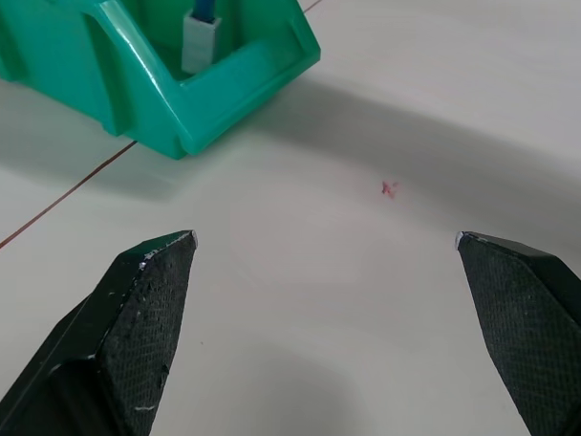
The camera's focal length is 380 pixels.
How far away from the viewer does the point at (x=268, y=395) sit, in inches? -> 4.4 in
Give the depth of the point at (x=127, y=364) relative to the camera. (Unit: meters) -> 0.063 m
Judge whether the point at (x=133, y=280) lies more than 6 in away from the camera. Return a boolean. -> false
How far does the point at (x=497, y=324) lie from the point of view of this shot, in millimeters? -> 83 mm
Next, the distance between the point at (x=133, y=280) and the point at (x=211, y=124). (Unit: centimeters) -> 11.6 cm
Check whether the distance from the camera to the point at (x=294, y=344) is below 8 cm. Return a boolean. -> false
